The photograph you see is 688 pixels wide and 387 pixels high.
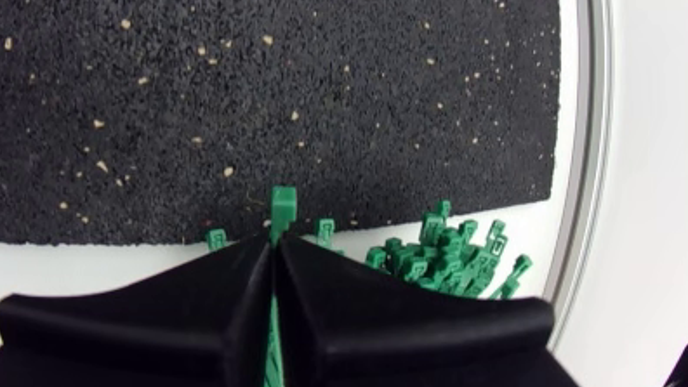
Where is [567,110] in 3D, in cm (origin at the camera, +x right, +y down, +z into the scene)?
(26.4, -8.5, 40.1)

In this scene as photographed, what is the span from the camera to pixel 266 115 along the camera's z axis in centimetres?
20.1

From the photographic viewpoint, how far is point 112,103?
0.16 meters

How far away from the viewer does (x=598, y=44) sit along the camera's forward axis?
0.38 metres

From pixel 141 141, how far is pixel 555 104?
1.215 feet

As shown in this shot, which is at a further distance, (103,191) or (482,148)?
(482,148)

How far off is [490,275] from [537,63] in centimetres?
23.1

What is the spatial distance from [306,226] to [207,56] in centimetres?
11.1

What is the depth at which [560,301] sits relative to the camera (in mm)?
453

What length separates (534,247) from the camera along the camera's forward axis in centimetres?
41.9

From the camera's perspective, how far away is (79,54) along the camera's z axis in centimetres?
14.3

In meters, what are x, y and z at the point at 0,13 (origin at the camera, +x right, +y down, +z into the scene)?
(-0.155, -0.078, 0.115)

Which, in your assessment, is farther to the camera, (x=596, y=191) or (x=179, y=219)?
(x=596, y=191)

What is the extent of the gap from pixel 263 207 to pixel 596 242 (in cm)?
45.4

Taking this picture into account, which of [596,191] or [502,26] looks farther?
[596,191]

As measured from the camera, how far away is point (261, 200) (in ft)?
0.69

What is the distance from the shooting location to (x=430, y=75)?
0.26 meters

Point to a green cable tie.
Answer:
[282, 207]
